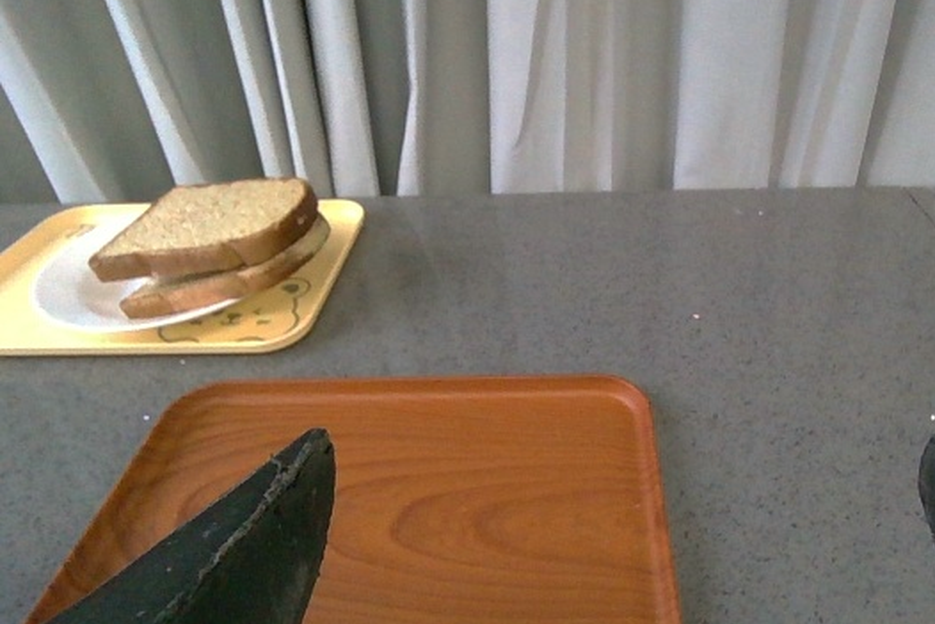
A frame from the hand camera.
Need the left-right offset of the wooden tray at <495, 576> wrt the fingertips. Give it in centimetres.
4.6 centimetres to the left.
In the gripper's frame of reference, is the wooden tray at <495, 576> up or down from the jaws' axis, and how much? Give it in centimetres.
22.9 centimetres down.
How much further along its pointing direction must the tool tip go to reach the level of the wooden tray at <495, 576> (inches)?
Around 6.2 inches.
